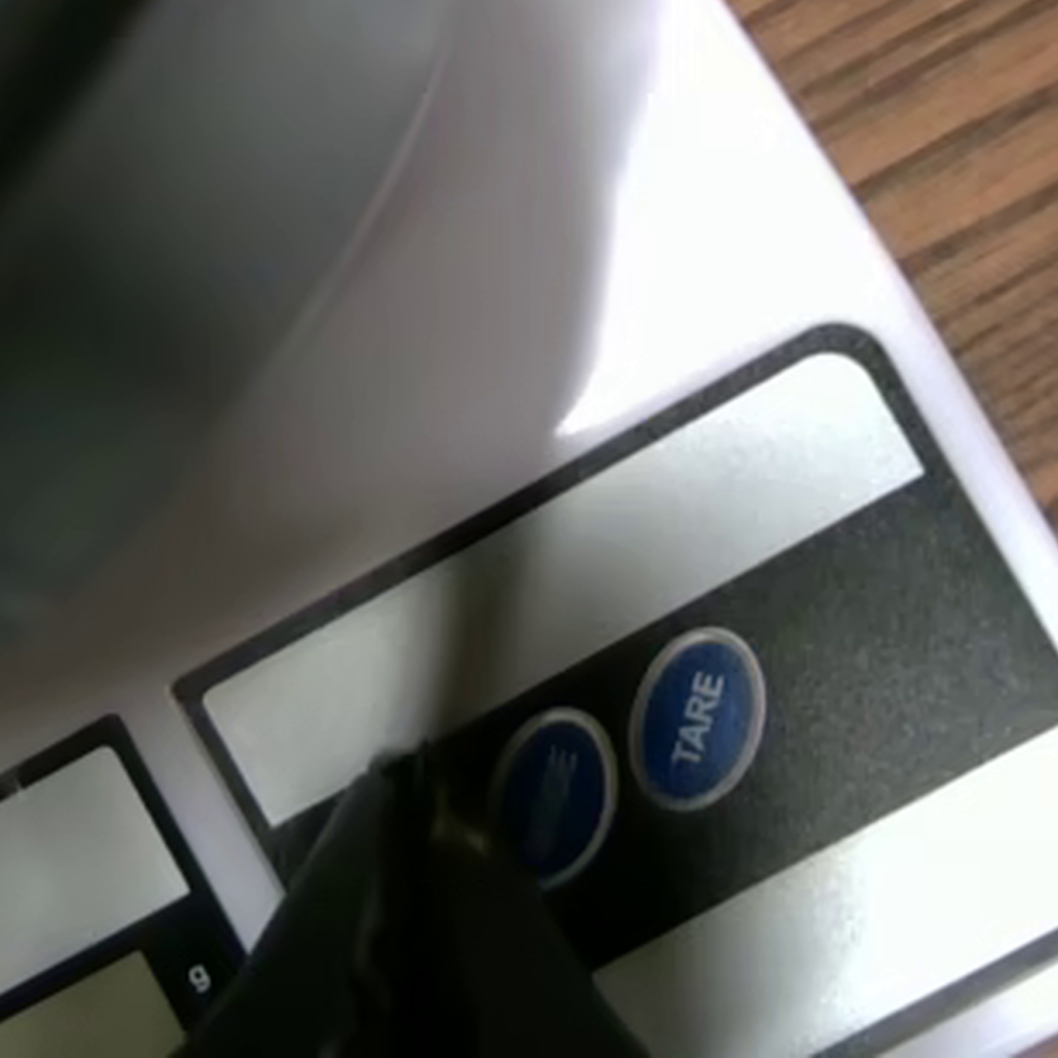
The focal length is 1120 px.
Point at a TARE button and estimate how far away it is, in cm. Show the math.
Position in the image: (701, 718)
Endpoints: (697, 632), (697, 808)
Apparent size = 808 - 632 = 176 px
True size: about 1.5 cm
Distance = focal length * true size / apparent size = 1120 * 1.5 / 176 = 9.5 cm
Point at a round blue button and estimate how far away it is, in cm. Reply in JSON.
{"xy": [553, 794], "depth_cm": 9.7}
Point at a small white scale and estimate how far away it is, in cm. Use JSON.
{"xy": [773, 229], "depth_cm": 9.9}
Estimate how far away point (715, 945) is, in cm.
9.6
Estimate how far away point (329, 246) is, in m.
0.105
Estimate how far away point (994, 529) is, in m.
0.095
